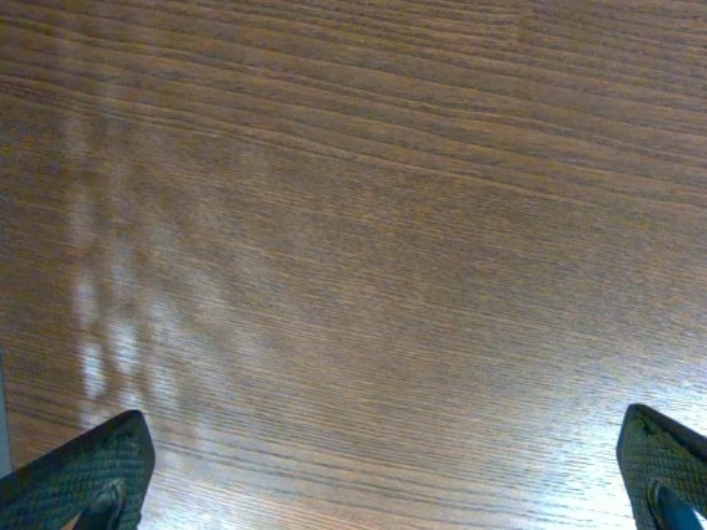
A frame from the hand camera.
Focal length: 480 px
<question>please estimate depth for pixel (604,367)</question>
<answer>about 19.1cm</answer>
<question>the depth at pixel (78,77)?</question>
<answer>about 21.2cm</answer>
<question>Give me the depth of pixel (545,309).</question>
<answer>about 19.0cm</answer>
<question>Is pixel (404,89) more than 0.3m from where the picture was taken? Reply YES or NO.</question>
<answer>NO</answer>
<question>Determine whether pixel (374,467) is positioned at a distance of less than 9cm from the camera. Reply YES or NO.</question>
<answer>NO</answer>
